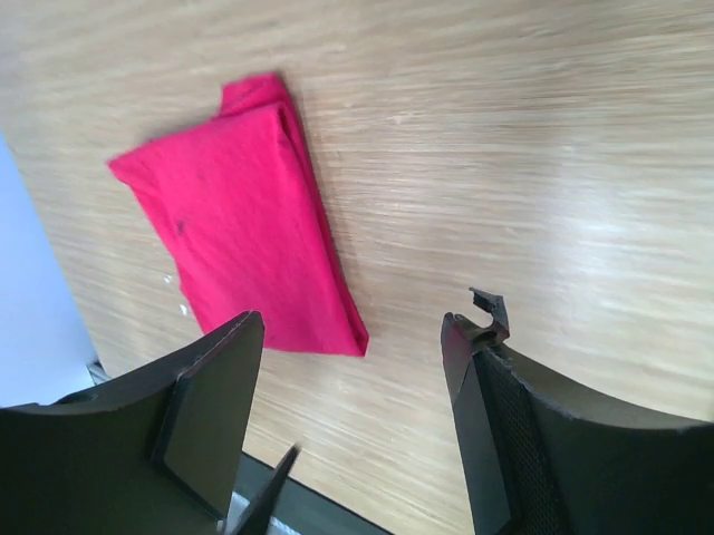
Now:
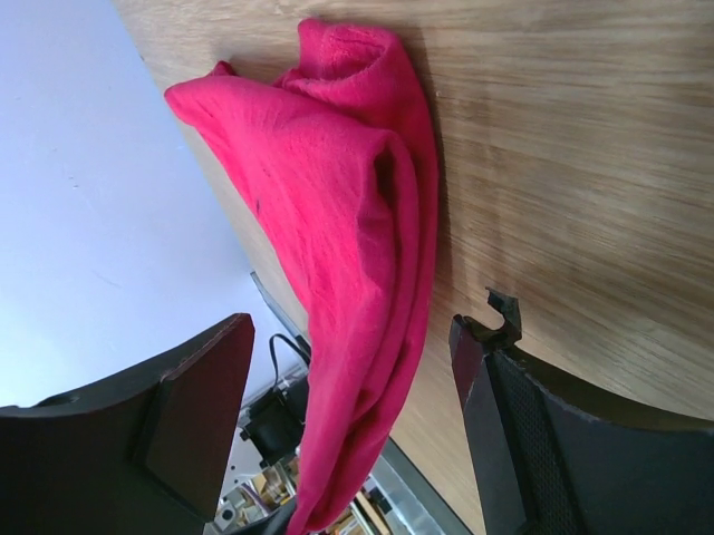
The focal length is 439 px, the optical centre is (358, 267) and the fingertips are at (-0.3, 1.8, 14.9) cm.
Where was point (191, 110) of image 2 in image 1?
[131, 169]
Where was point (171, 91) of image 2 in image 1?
[116, 160]
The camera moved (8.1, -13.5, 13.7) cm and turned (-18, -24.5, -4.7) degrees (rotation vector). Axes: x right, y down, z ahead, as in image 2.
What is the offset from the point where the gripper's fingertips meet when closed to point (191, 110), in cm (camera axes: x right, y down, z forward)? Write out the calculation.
Same point in image 1: (131, 169)
Lens distortion: small
Without the rotation = (131, 169) rotated by (18, 24.5, 4.7) degrees = (338, 17)
Parallax in x = 338 − 191 = 147 px
Pixels from centre = 338 − 358 = -20 px
Depth = (focal length × move right − pixels from centre × move ahead) ÷ parallax = (439 × 8.1 − (-20) × 13.7) ÷ 147 = (3555.9 − (-274)) ÷ 147 = 3829.9 ÷ 147 = 26.1 cm
Right of the camera ≈ -10.1 cm
Down from the camera ≈ -9.4 cm
From the fingertips = (right, down, depth) − fingertips = (-10.1, -9.4, 26.1) − (-0.3, 1.8, 14.9) = (-9.8, -11.2, 11.2) cm
Between the fingers? no
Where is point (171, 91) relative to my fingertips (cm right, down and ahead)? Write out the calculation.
Same point in image 1: (116, 160)
Lens distortion: small
Without the rotation = (116, 160) rotated by (18, 24.5, 4.7) degrees = (324, 8)
Parallax in x = 324 − 171 = 153 px
Pixels from centre = 324 − 358 = -34 px
Depth = (focal length × move right − pixels from centre × move ahead) ÷ parallax = (439 × 8.1 − (-34) × 13.7) ÷ 153 = (3555.9 − (-465.8)) ÷ 153 = 4021.7 ÷ 153 = 26.3 cm
Right of the camera ≈ -11.4 cm
Down from the camera ≈ -10.6 cm
From the fingertips = (right, down, depth) − fingertips = (-11.4, -10.6, 26.3) − (-0.3, 1.8, 14.9) = (-11.1, -12.4, 11.4) cm
Between the fingers? no
